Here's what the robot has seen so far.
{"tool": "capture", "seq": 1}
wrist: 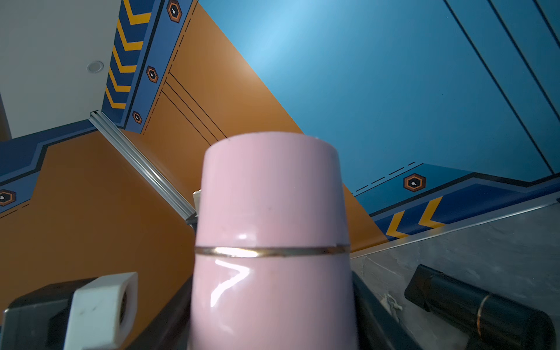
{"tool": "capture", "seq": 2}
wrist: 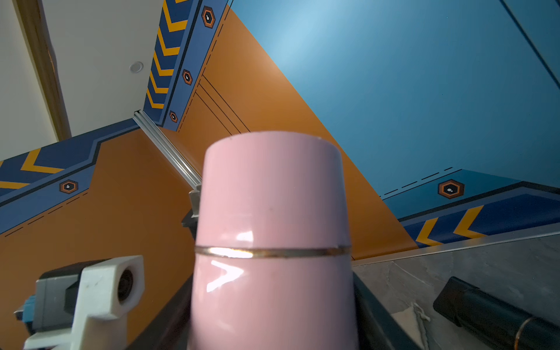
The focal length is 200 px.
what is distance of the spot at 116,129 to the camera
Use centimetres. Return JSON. {"estimate_cm": 81.3}
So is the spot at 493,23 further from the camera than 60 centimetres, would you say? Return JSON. {"estimate": false}
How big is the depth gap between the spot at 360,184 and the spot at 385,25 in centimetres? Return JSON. {"estimate_cm": 16.9}
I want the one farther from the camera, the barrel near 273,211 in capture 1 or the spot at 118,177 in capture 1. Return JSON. {"estimate": "spot at 118,177 in capture 1"}
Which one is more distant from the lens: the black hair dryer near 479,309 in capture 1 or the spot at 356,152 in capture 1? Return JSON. {"estimate": "spot at 356,152 in capture 1"}
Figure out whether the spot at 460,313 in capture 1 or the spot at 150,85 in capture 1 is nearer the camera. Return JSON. {"estimate": "spot at 460,313 in capture 1"}
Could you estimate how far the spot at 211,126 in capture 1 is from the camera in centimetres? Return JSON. {"estimate_cm": 60.7}
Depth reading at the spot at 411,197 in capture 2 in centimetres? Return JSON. {"estimate_cm": 47.8}
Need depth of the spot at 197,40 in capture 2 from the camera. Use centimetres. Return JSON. {"estimate_cm": 56.9}
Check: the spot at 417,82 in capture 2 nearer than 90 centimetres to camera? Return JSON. {"estimate": true}
